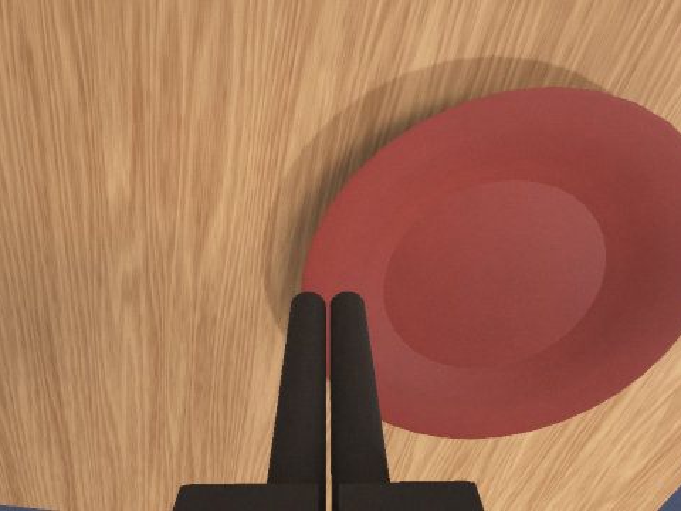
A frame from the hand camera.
> What's the 3D distance the plate near [519, 259] to the spot at [440, 185]?
Around 0.077 m, point to point.
> Please determine whether the spot at [13, 496] is closer to the camera than the spot at [179, 115]. (yes/no)
no
> Please give distance of the spot at [13, 496] from the spot at [179, 115].
Roughly 0.388 m in a straight line.
> Given the spot at [498, 206] and the spot at [592, 20], return the one farther from the camera.
The spot at [498, 206] sits farther back.
> How far is the spot at [488, 293] away from the spot at [295, 146]?
They're about 0.157 m apart.
